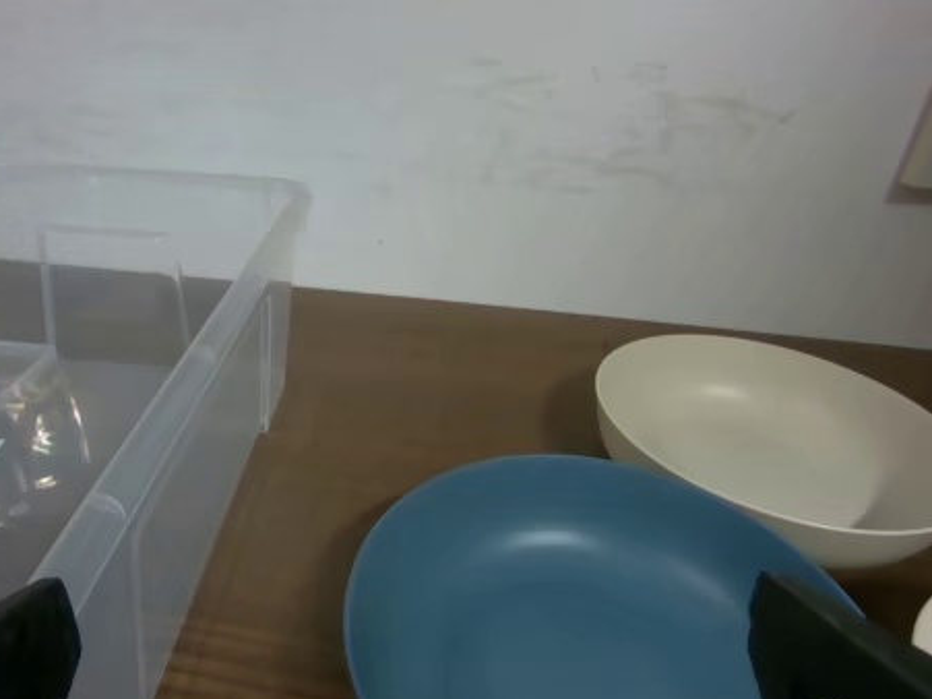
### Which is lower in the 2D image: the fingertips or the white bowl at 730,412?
The fingertips.

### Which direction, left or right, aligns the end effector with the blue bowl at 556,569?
right

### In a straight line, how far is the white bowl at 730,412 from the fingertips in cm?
44.3

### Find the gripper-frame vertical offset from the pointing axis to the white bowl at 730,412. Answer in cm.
down by 15.1

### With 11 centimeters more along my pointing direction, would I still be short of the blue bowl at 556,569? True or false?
True.

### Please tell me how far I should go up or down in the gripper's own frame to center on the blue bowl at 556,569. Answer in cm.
down by 15.6

